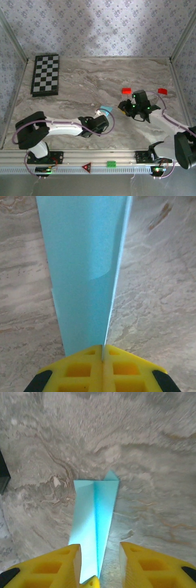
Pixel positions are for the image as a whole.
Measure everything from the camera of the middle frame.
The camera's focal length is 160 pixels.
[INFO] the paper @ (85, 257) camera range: 0.108 m.
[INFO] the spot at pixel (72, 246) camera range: 0.108 m.
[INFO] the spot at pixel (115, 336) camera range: 0.104 m.
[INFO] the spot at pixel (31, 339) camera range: 0.105 m.
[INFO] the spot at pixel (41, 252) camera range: 0.108 m.
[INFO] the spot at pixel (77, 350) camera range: 0.105 m.
